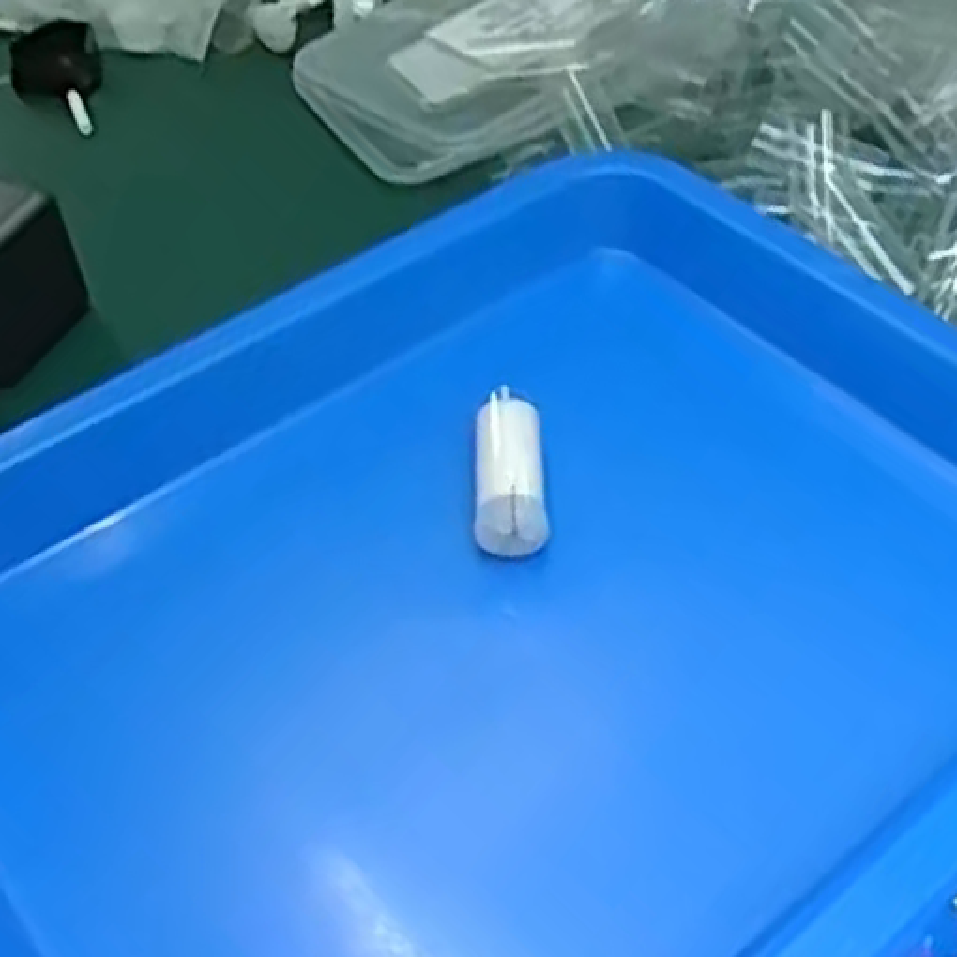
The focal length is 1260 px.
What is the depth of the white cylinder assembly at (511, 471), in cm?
37.8
